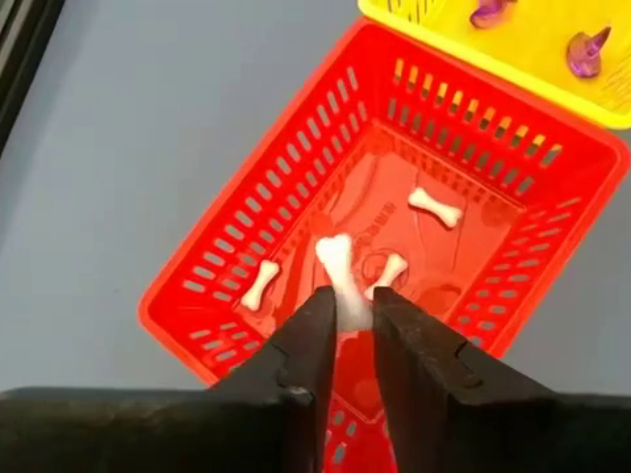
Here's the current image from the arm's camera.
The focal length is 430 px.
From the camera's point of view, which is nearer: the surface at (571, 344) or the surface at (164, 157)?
the surface at (571, 344)
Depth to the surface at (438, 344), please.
7.4 cm
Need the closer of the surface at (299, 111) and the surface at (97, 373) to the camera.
the surface at (299, 111)
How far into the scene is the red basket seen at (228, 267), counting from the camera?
19.1 cm
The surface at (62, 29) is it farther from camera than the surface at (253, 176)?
yes
